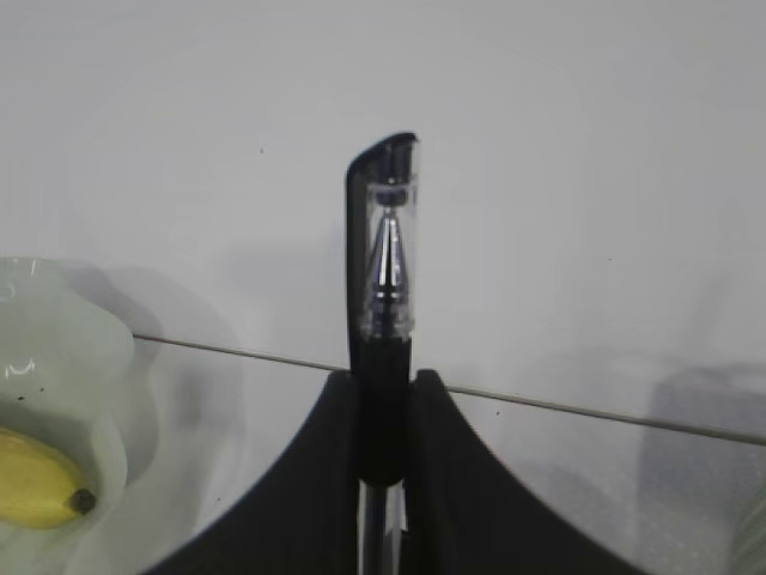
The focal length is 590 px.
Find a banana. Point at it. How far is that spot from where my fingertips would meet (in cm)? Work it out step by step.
Where the fingertips would meet: pixel (379, 388), depth ≈ 12.1 cm
Banana: pixel (43, 491), depth ≈ 25.4 cm
Forward = object depth - fingertip depth = 25.4 - 12.1 = 13.3 cm
Right of the fingertips ≈ -14.6 cm
Down from the fingertips ≈ 7.2 cm
Straight-line distance = sqrt(forward^2 + right^2 + down^2) = sqrt(13.3^2 + (-14.6)^2 + 7.2^2) = 21.0 cm
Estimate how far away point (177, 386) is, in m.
0.336
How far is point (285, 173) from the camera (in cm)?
43.4
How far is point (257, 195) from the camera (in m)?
0.421
